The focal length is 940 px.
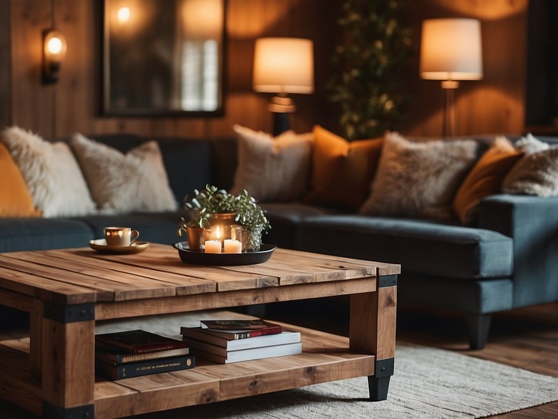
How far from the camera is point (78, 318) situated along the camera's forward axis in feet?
7.87

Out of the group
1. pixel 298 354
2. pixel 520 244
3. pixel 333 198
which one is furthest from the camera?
pixel 333 198

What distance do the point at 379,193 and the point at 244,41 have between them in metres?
1.89

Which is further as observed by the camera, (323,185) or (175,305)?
(323,185)

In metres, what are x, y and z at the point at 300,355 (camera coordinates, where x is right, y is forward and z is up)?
(0.07, 3.01, -0.47)

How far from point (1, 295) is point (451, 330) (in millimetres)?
2303

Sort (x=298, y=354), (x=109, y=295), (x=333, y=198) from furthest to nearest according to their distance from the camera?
(x=333, y=198) > (x=298, y=354) > (x=109, y=295)

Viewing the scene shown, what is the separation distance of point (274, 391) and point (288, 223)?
183 cm

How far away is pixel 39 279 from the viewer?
2.62 m

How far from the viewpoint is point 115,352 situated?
2.72m

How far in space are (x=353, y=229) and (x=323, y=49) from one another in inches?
101

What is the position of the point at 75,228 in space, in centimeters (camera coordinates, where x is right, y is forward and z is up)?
(-92, 424, -9)

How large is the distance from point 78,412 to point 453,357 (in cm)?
177

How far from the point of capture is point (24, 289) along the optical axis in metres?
2.53

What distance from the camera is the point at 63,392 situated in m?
2.39

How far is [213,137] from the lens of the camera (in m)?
5.73

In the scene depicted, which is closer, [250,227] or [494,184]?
[250,227]

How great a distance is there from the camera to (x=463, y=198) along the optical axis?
14.5 feet

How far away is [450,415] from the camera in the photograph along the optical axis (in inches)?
114

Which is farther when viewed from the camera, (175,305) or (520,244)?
(520,244)

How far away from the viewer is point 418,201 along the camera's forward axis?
4613 millimetres

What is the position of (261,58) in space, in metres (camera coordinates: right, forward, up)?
(-0.11, 5.82, 0.93)

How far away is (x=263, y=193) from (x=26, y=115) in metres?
1.40
